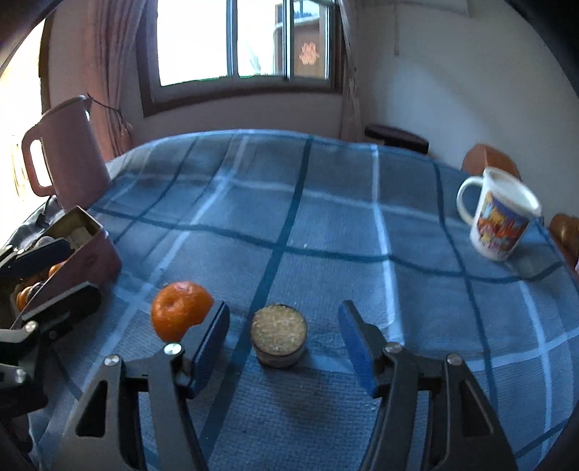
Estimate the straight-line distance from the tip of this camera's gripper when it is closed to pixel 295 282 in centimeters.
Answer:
5.1

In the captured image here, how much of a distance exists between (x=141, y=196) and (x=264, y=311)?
1.005ft

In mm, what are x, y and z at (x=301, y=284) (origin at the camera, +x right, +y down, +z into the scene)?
(15, 30, 178)

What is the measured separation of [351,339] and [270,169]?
265 mm

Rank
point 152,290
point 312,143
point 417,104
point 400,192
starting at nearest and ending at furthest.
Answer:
point 152,290 → point 400,192 → point 312,143 → point 417,104

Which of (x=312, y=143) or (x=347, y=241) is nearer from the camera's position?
(x=347, y=241)

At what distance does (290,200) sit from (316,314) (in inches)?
6.25

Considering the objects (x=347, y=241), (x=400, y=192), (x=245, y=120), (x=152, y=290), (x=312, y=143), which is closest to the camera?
(x=152, y=290)

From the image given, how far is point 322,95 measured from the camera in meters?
1.654

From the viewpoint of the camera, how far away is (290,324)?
121 mm

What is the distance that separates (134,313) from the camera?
149mm

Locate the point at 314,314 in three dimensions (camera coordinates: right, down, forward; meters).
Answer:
(0.023, 0.049, 0.156)

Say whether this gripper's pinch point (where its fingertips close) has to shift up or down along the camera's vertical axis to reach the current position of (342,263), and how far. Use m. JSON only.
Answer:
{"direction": "up", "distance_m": 0.022}

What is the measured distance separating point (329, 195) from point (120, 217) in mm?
302

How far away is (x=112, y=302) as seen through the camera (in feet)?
0.509

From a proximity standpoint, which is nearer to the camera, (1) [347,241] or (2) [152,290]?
(2) [152,290]

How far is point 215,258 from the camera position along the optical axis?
0.648 feet

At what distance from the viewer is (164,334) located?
11.7cm

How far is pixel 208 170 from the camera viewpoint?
12.55 inches

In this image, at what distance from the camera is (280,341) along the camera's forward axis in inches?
4.47

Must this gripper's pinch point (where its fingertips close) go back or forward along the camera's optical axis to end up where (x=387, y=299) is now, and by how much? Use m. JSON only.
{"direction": "forward", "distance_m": 0.026}

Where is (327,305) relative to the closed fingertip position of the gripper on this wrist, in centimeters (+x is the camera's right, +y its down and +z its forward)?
(3.3, 0.7, 3.3)

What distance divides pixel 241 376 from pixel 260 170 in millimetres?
265

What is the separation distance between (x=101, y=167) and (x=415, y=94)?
97.10 inches

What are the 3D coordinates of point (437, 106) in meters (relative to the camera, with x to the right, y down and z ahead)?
(1.488, -1.363, 1.409)

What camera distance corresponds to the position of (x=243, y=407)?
0.105 meters

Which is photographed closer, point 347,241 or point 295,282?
point 295,282
